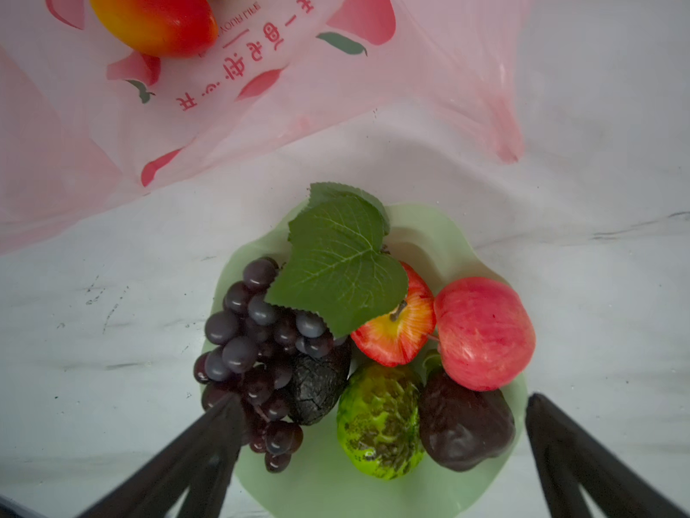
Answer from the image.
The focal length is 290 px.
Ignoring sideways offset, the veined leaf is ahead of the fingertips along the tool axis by 7.4 cm.
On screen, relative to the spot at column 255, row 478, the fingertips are higher.
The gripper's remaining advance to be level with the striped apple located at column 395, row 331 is 8.3 cm.
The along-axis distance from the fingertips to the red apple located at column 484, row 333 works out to 5.2 cm.
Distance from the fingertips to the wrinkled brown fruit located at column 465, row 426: 9.9 cm.
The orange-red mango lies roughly 28.6 cm from the fingertips.
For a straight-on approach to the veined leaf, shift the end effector 2.0 cm to the left and 0.6 cm up.
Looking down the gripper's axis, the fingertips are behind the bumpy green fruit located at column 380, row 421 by 5.8 cm.
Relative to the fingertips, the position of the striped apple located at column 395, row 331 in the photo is higher.
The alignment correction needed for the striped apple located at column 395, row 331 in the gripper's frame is 1.1 cm to the right and 4.4 cm down.
